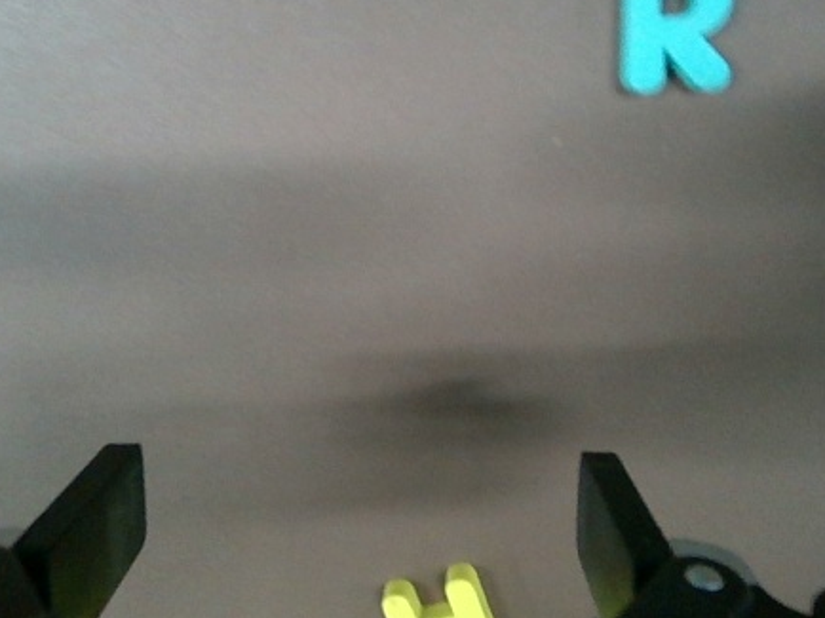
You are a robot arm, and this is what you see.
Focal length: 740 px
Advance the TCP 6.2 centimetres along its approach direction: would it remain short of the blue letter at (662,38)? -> No.
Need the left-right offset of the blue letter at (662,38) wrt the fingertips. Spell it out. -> Right: seven centimetres.
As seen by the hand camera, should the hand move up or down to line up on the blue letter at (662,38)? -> Up.
